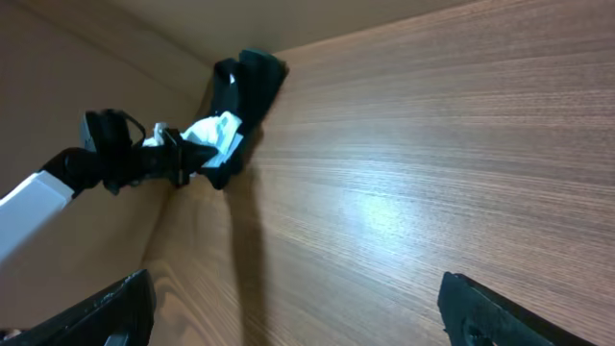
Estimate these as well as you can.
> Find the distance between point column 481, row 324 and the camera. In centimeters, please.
7.5
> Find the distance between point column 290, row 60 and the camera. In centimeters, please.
66.4
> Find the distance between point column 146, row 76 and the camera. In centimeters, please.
82.1
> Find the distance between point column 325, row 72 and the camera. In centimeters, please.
57.2
